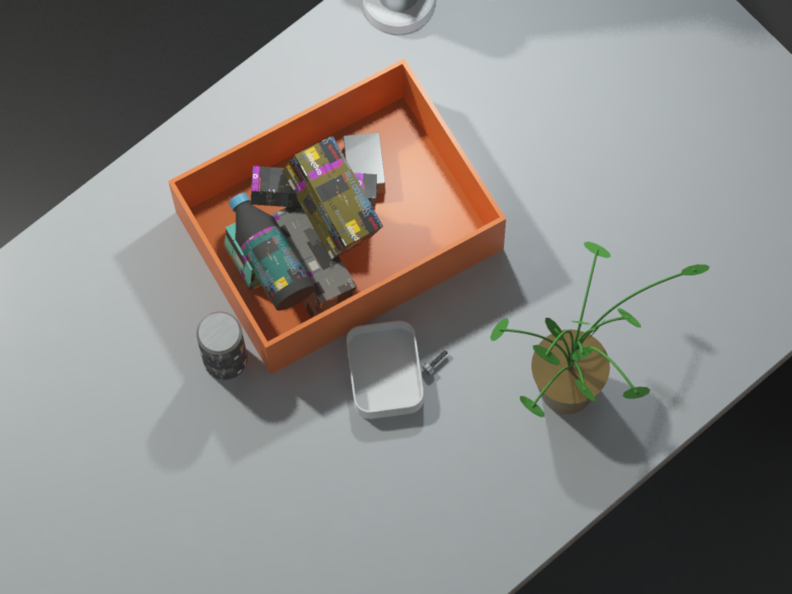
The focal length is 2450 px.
From the lens, the box at x=365, y=156 is about 3.69 metres away.
The tray at x=384, y=370 lies at roughly 3.61 metres from the camera.
In this image, the depth of the bolt at x=433, y=363 is roughly 3.61 metres.
The can at x=222, y=345 appears at a camera distance of 3.50 metres.
